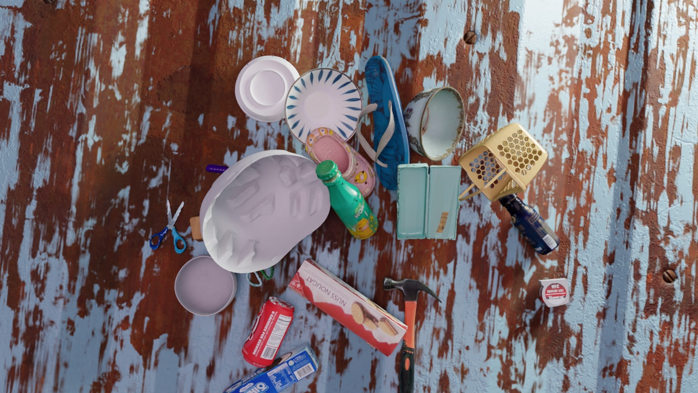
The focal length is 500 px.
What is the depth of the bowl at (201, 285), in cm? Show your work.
Opposite edges: (174, 285), (236, 285)
Actual size across the view ≈ 14.0 cm
Apparent size = 236 - 174 = 62 px
Distance = focal length · actual size / apparent size = 500 · 14.0 / 62 = 112.9 cm
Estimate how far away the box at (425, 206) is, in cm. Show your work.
Opposite edges: (426, 163), (426, 238)
Actual size across the view ≈ 16.3 cm
Apparent size = 238 - 163 = 75 px
Distance = focal length · actual size / apparent size = 500 · 16.3 / 75 = 108.7 cm
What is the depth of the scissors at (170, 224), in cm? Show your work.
Opposite edges: (181, 202), (181, 253)
Actual size across the view ≈ 11.8 cm
Apparent size = 253 - 202 = 51 px
Distance = focal length · actual size / apparent size = 500 · 11.8 / 51 = 115.7 cm
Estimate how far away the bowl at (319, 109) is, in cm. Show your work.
Opposite edges: (284, 104), (362, 104)
Actual size across the view ≈ 17.3 cm
Apparent size = 362 - 284 = 78 px
Distance = focal length · actual size / apparent size = 500 · 17.3 / 78 = 110.9 cm
